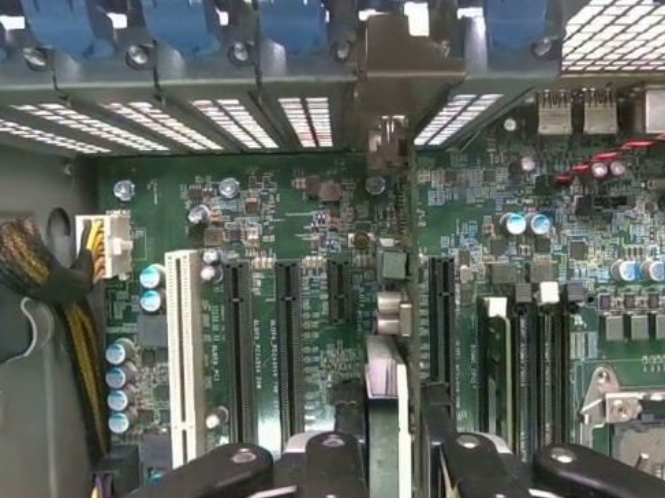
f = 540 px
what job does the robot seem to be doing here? Inserting or removing a computer expansion card
how far is the green motherboard at pixel 611,212 from the spot at pixel 391,409 in real life
Use millimetres. Just the number. 140
Estimate the distance that separates the spot at 256,169 and the spot at 90,101. Use millimetres. Just the number. 99
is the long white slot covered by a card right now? No, the long white slot is empty.
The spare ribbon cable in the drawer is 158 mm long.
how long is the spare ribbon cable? The spare ribbon cable is 158 mm long.
How far does the camera sit from the spot at 596,48, in millimetres? Just the number. 151
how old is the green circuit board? I can't tell the board's age from the photo.
